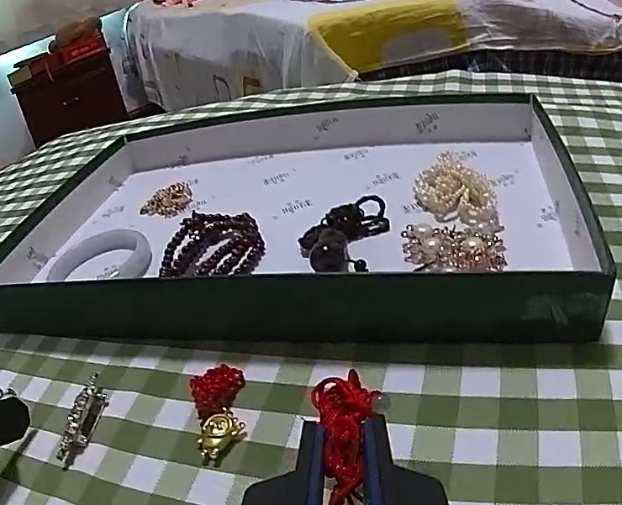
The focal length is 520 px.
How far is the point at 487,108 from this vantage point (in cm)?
33.8

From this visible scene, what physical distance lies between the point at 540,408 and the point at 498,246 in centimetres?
8.8

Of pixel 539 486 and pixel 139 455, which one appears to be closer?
pixel 539 486

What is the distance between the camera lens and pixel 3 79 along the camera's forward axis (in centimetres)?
211.0

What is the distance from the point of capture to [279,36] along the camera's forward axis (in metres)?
0.650

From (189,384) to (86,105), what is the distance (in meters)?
2.191

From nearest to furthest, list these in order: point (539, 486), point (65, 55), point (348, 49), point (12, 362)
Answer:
point (539, 486), point (12, 362), point (348, 49), point (65, 55)

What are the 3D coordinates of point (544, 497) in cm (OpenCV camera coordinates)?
(7.1, 7.4, 13.3)

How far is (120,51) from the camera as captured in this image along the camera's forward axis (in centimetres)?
226.0

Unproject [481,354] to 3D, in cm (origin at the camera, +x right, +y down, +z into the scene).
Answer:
(6.6, 3.9, 18.9)

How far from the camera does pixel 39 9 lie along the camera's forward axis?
201.0 centimetres

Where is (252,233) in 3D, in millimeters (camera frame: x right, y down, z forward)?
(-31, -11, 276)

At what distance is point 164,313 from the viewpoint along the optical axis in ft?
0.724

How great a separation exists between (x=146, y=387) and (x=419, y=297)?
120 mm

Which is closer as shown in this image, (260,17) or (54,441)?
(54,441)

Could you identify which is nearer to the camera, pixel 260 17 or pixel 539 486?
pixel 539 486

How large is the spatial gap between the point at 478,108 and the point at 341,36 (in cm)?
31.0

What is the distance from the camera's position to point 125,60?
2.290m

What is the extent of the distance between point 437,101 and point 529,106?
0.214 ft

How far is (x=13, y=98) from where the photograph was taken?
7.156ft

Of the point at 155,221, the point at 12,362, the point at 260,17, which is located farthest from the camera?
the point at 260,17

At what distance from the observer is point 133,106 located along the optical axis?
7.787 feet

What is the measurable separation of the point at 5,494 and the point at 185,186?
24.2cm
